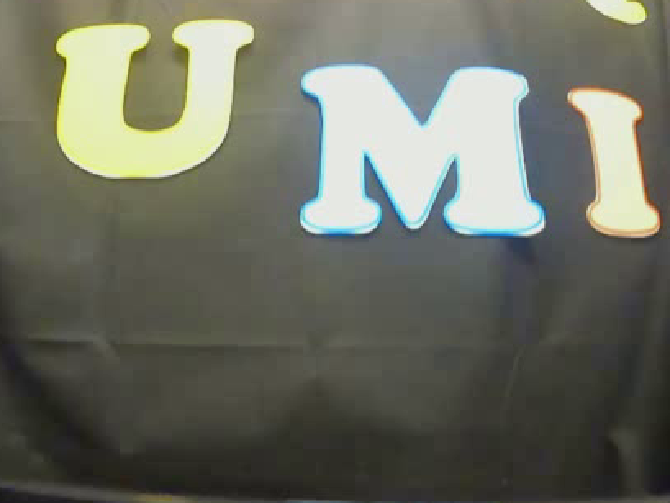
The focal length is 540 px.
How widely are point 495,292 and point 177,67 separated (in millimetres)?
637

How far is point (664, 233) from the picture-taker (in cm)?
82.5

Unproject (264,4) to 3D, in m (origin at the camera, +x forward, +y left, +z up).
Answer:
(0.831, 0.109, 0.496)

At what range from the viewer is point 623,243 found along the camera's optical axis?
80.7 centimetres

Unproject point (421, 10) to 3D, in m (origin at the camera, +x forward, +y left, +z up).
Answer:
(0.826, -0.154, 0.477)

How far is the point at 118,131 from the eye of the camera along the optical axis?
2.549 feet

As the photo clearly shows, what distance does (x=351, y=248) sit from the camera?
0.76 metres

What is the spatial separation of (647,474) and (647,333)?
292mm

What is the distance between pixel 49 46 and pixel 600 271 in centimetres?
101.2

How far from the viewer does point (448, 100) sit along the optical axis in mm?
798

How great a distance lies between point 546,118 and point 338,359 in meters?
0.56

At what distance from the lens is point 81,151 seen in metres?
0.77

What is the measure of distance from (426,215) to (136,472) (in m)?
0.62

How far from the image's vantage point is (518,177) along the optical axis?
0.79 metres

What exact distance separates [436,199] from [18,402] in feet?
2.44

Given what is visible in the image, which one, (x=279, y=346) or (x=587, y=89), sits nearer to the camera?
(x=279, y=346)

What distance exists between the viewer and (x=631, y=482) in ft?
2.55

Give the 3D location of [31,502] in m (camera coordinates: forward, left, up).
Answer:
(0.194, 0.141, -0.130)

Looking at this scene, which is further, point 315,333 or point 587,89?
point 587,89

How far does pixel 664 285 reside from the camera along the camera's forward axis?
81.1 centimetres
